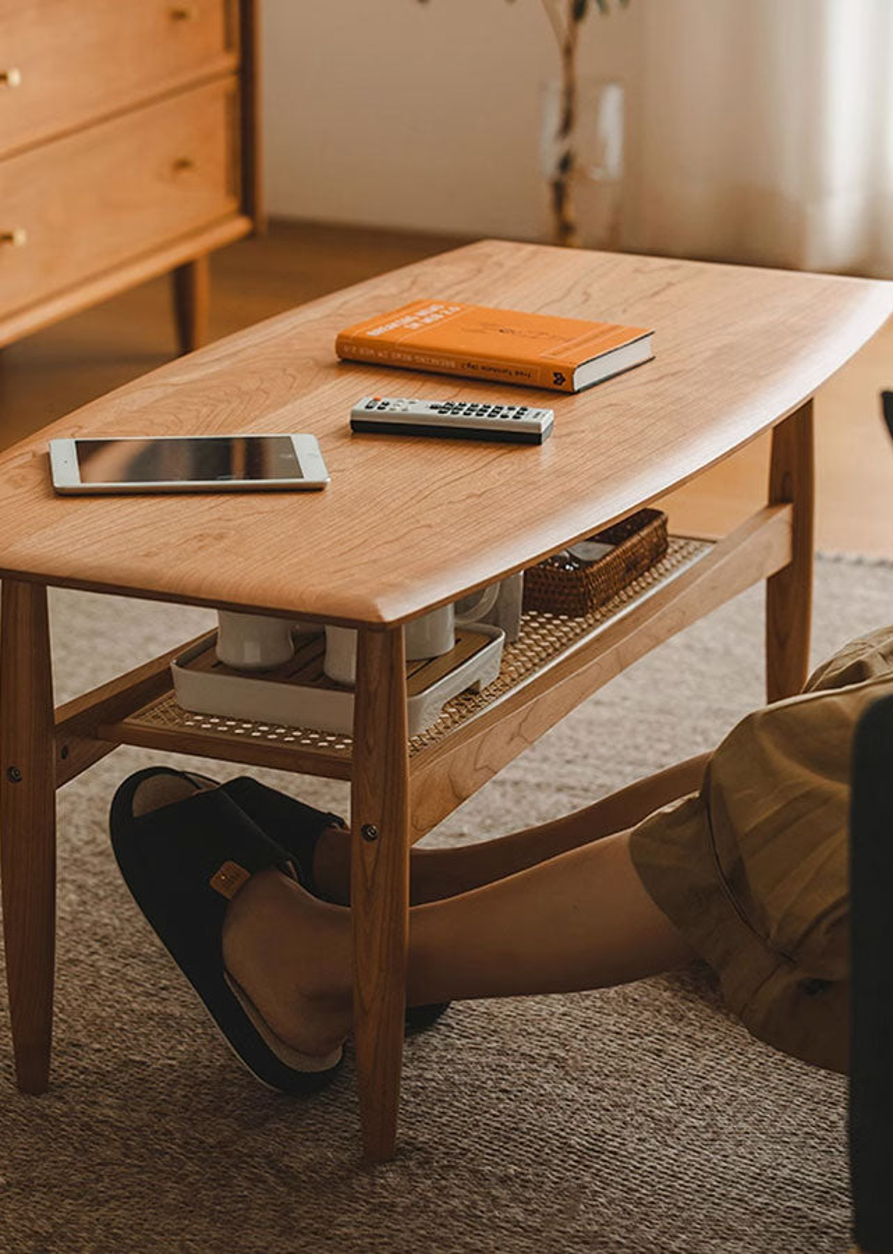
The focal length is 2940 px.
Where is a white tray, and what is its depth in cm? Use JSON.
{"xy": [321, 690], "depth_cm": 221.2}
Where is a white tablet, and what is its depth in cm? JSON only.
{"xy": [187, 463], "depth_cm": 223.2}
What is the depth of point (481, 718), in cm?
227.2
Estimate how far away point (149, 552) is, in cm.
207.2
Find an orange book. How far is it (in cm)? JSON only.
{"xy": [496, 346], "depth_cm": 245.9}
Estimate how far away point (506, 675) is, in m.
2.377
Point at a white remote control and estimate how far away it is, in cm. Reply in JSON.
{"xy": [453, 420], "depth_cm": 231.3}
